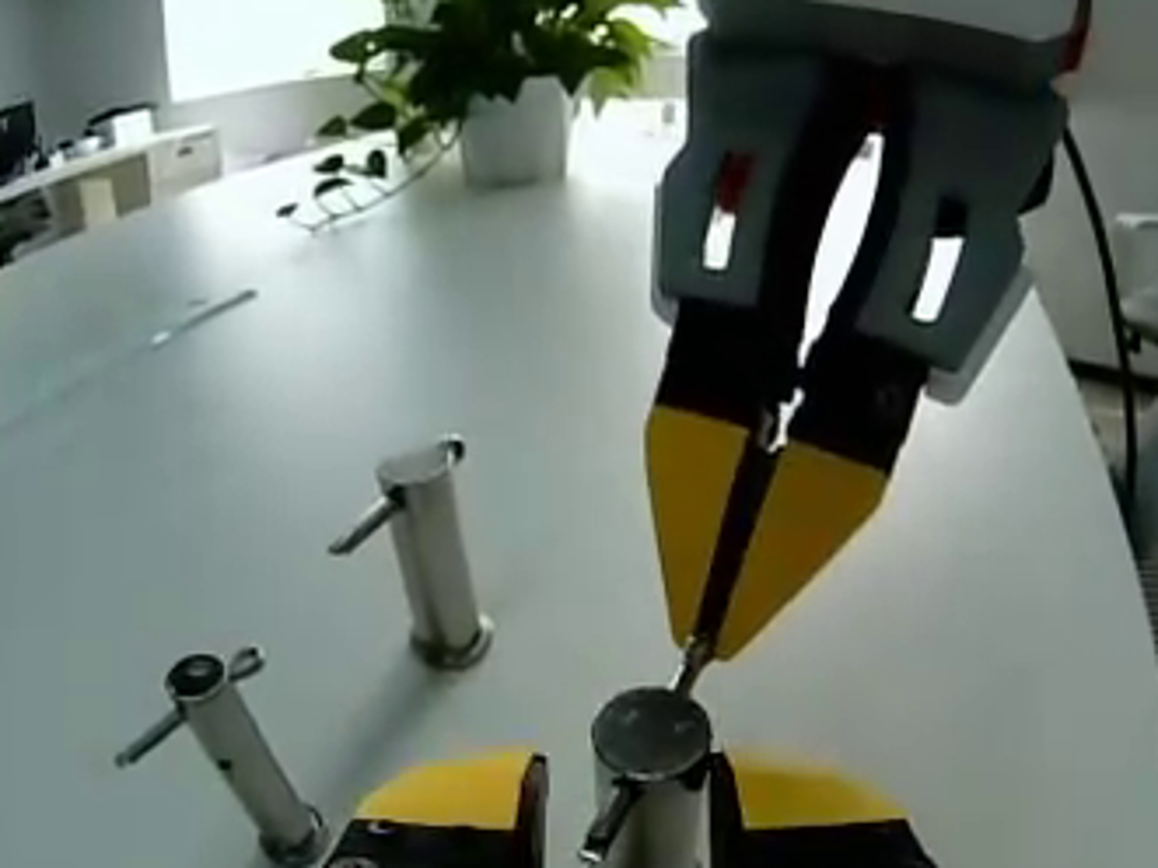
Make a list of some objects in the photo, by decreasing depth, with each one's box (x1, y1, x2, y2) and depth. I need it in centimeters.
- metal cylinder with pin: [329, 434, 493, 668], 17.8 cm
- metal cylinder with pin: [115, 648, 329, 868], 11.6 cm

